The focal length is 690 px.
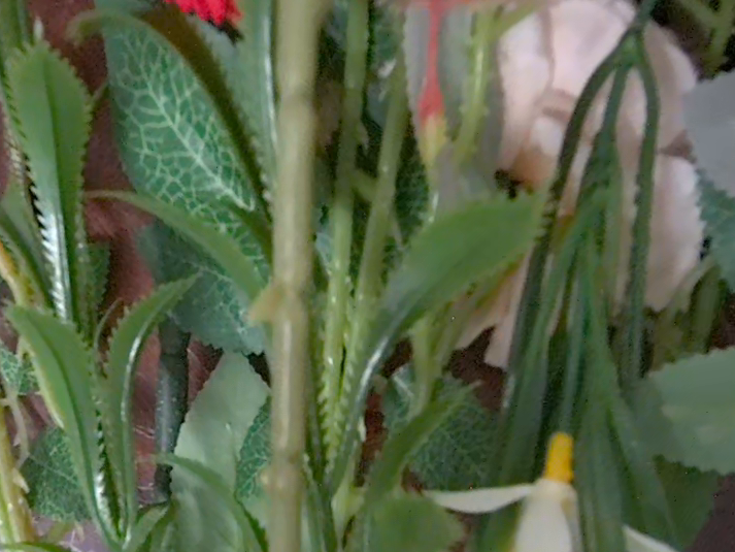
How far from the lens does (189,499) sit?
14.4cm

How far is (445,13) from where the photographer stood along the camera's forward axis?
0.384 ft

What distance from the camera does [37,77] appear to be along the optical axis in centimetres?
10.4

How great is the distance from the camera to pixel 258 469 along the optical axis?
0.473 ft

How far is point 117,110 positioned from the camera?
0.128 m

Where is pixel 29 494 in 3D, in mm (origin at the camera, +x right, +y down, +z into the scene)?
(-77, 46, 144)

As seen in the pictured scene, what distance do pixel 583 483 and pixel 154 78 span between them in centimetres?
9.5

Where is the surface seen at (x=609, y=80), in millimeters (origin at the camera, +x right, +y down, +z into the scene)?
(39, -29, 129)

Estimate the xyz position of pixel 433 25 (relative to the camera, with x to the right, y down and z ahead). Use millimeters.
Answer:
(9, -35, 116)

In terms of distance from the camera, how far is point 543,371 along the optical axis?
0.382ft

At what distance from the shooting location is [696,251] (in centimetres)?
13.5

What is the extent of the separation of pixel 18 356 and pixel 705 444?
140mm

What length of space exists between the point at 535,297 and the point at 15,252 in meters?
0.112

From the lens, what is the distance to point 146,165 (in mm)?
129

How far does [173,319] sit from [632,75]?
9.6 centimetres

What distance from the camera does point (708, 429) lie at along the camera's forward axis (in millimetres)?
117

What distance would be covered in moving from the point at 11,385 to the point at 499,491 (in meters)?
0.113
